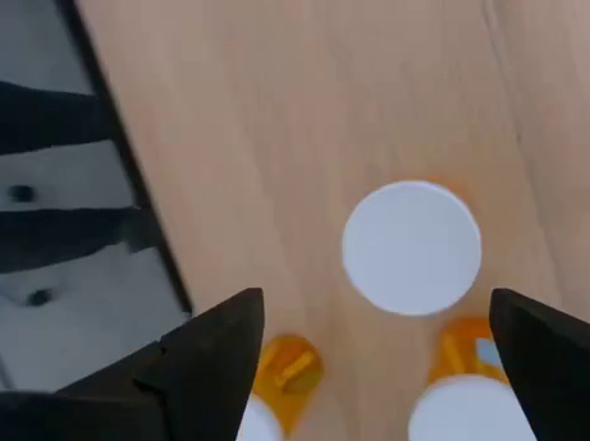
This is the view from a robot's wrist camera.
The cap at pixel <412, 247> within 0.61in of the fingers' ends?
No
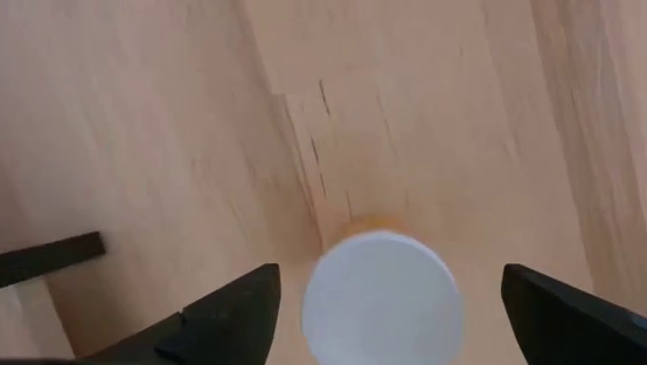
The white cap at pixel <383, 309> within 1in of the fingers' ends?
Yes
